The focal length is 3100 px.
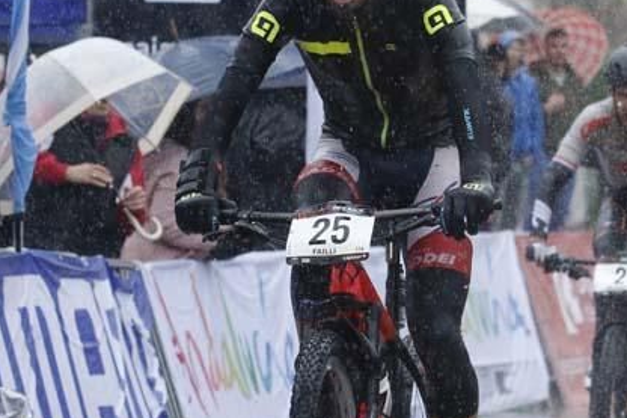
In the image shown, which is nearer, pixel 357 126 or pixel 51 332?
pixel 357 126

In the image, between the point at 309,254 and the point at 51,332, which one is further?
the point at 51,332

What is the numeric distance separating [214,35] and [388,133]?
9076 mm

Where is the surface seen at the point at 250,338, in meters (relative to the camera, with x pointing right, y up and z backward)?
(-0.30, -0.61, -14.71)

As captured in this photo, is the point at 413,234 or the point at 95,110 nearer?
the point at 413,234

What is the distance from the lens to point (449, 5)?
839cm

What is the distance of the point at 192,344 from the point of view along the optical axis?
14028 millimetres

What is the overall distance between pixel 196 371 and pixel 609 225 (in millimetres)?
1973

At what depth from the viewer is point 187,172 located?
8.28m

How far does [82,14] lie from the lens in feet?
60.2

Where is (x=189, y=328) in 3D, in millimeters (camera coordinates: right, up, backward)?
(-560, -537, -14022)

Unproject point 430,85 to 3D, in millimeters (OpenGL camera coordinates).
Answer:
(322, 341, -8572)

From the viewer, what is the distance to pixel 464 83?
27.1 feet

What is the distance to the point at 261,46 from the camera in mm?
8328

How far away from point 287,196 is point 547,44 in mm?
5344

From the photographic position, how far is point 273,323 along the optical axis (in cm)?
1498

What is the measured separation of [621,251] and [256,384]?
6.42ft

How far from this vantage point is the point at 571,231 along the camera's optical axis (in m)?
22.1

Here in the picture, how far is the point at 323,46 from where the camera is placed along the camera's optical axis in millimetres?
8501

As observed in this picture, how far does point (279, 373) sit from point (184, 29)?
11.0 feet

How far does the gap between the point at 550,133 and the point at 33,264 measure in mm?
11116
